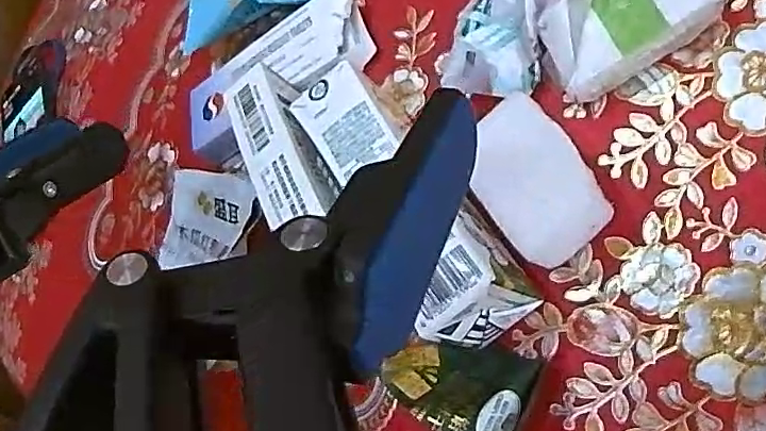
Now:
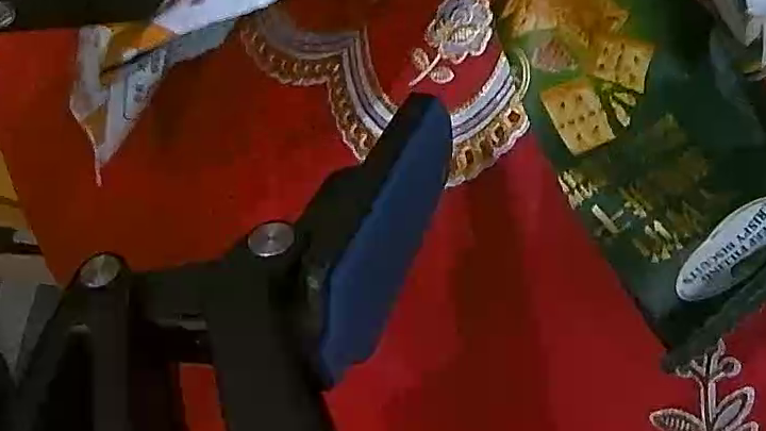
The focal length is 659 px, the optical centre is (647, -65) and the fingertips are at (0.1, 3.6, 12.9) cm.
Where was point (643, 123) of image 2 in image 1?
[444, 377]
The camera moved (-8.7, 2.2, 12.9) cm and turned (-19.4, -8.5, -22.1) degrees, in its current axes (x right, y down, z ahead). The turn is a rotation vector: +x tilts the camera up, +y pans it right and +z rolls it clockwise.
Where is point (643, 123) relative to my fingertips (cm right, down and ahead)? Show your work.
In image 1: (444, 377)
Lens distortion: too large to triangulate
Estimated depth ≈ 10.6 cm
Right of the camera = (x - centre x) · depth / focal length = (643 - 647) · 10.6 / 659 = -0.1 cm
Down from the camera = (y - centre y) · depth / focal length = (123 - (-65)) · 10.6 / 659 = 3.0 cm
From the fingertips = (right, down, depth) - fingertips = (-0.1, 3.0, 10.6) - (0.1, 3.6, 12.9) = (-0.2, -0.6, -2.3) cm
Between the fingers? maybe
